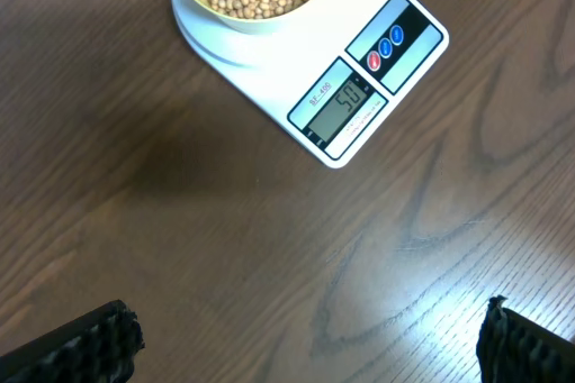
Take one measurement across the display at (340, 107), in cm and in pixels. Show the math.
Physical span ≈ 5.2 cm
Endpoints: (316, 134), (358, 88)
Span in the image = √((358 − 316)² + (134 − 88)²) = 62 px
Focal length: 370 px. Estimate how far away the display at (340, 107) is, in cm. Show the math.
Distance = focal length × physical span / span in the image = 370 × 5.2 / 62 = 31.0 cm
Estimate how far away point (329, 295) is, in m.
0.309
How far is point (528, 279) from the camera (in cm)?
30.9
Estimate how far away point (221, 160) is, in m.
0.314
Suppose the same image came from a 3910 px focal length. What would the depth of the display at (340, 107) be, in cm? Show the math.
Distance = focal length × physical span / span in the image = 3910 × 5.2 / 62 = 327.9 cm
